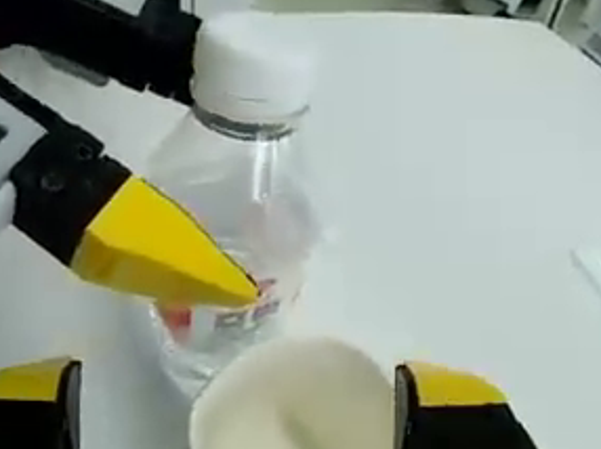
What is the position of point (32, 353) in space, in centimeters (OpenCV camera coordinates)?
(-14.0, 7.4, 20.2)

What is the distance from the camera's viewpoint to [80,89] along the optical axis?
14.22 inches

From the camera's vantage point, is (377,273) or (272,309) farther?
(377,273)

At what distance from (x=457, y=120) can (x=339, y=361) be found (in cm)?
35.7

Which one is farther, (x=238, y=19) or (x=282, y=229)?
(x=282, y=229)

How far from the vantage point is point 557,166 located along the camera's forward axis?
42.7cm

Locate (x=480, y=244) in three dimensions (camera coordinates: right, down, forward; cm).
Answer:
(13.9, 1.8, 32.6)

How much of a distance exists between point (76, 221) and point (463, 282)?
26.7cm

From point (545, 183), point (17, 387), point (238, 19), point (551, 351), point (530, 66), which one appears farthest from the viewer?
point (530, 66)

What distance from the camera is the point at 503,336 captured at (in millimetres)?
272

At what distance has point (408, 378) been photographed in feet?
0.343

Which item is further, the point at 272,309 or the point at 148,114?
the point at 148,114

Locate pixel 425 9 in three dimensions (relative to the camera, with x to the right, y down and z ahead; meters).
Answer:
(0.933, -1.474, 2.798)

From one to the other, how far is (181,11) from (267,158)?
0.228 ft

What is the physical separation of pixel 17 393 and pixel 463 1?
9.995 ft

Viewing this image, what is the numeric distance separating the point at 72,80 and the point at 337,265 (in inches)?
11.80

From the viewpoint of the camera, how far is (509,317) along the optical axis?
28.3 centimetres

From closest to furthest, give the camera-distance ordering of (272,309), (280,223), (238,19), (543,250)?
(238,19)
(280,223)
(272,309)
(543,250)

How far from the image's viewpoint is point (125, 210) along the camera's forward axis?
0.328ft

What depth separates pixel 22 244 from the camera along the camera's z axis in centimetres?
24.3

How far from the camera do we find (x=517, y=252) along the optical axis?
0.327 m

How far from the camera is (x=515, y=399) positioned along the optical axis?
9.49 inches

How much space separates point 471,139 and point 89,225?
405mm
